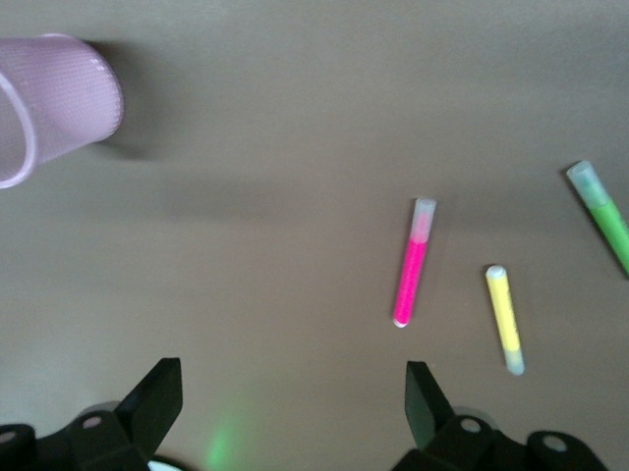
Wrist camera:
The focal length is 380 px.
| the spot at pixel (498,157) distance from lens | 0.288 m |
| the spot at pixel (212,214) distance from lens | 0.344 m |
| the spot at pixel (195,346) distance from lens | 0.437 m |
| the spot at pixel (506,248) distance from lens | 0.326 m |
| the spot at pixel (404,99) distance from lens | 0.276 m |
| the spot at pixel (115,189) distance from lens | 0.344 m |
